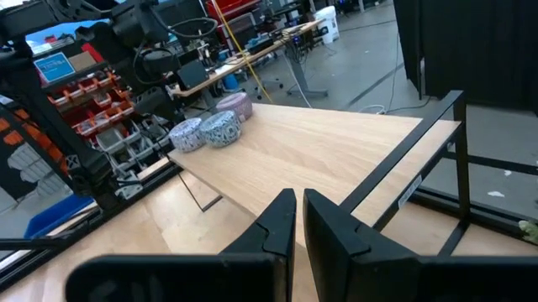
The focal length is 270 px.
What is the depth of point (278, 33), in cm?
290.8
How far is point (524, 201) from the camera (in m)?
1.222
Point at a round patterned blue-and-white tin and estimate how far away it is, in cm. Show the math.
Location: (221, 126)
Opposite edges: (204, 138), (239, 120)
Size in pixels = √((239 − 204)² + (138 − 120)²) = 39 px
Actual size ≈ 6.0 cm
Depth = focal length × actual size ÷ size in pixels = 270 × 6.0 ÷ 39 = 41.5 cm
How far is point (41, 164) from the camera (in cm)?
234.2
